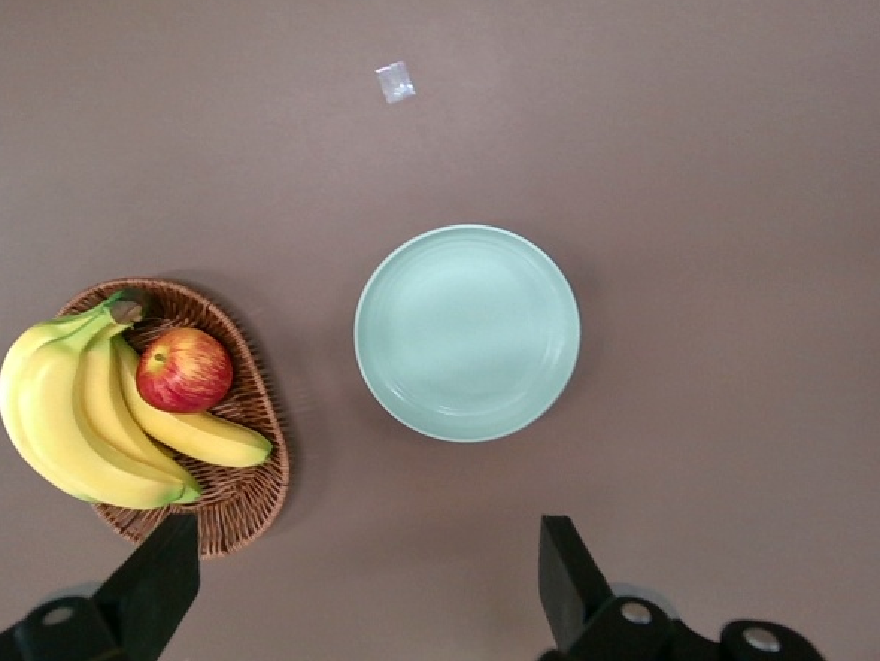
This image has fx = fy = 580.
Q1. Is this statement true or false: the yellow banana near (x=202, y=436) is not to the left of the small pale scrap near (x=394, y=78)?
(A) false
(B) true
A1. A

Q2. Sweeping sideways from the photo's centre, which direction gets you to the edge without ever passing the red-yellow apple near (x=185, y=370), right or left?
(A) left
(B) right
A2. B

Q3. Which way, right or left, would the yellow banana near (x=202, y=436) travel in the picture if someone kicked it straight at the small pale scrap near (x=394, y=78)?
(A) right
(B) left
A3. A

